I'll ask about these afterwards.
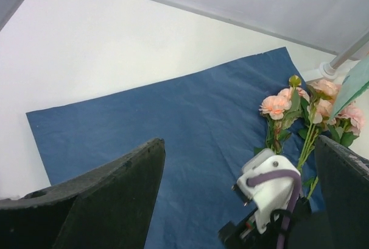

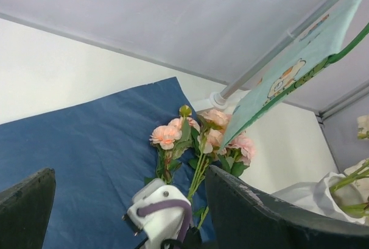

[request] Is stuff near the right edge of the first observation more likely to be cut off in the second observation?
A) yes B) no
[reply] B) no
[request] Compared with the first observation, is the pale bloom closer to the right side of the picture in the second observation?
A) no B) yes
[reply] A) no
